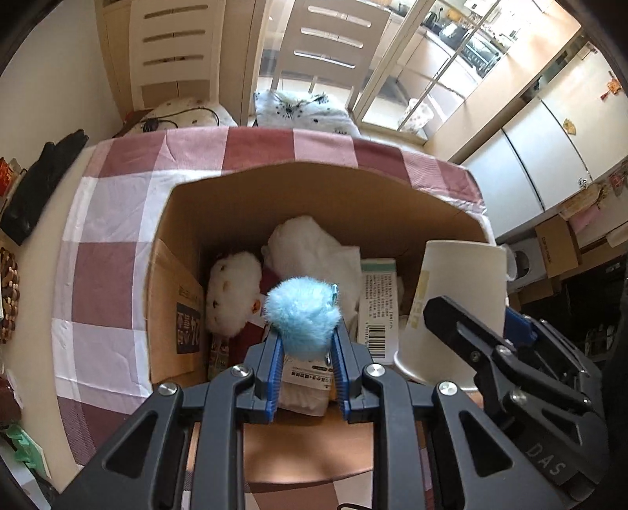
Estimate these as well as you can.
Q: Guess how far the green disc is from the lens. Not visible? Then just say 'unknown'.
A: unknown
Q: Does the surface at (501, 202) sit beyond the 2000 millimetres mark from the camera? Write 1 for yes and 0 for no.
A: 0
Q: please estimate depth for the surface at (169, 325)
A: 109 millimetres
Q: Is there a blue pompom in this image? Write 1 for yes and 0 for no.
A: 1
